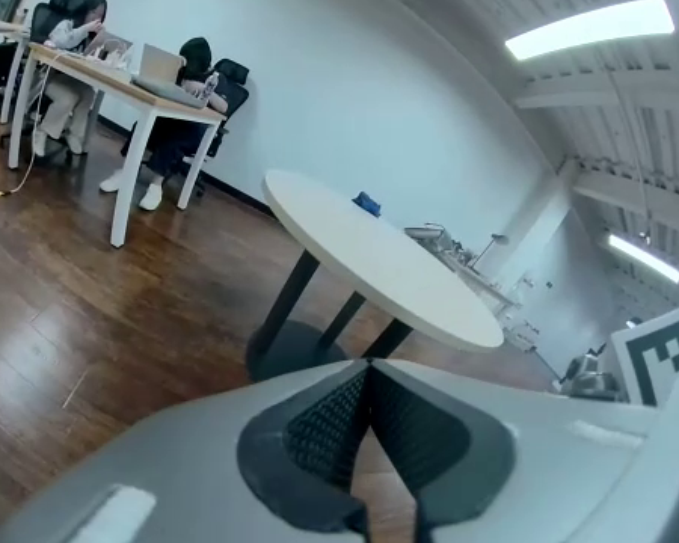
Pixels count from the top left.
Question: Camera distance of pixel (240, 163)? Reply in plain English.
Answer: It's 6.7 ft away.

Question: Camera distance of pixel (254, 168)? Reply in plain English.
Answer: It's 6.8 ft away.

Question: Camera distance of pixel (208, 210)? Reply in plain English.
Answer: It's 5.7 ft away.

Question: Camera distance of pixel (519, 287)? Reply in plain English.
Answer: It's 9.8 ft away.

Question: Camera distance of pixel (451, 82)? Reply in plain English.
Answer: It's 5.5 ft away.

Question: Camera distance of pixel (460, 177)? Reply in plain English.
Answer: It's 7.1 ft away.

Question: Pixel (451, 82) to pixel (254, 168), how far? Reply in plain English.
Answer: About 7.2 ft apart.

Question: Please estimate how far pixel (192, 145) lies from pixel (460, 177). Reply in plain English.
Answer: About 8.3 ft apart.

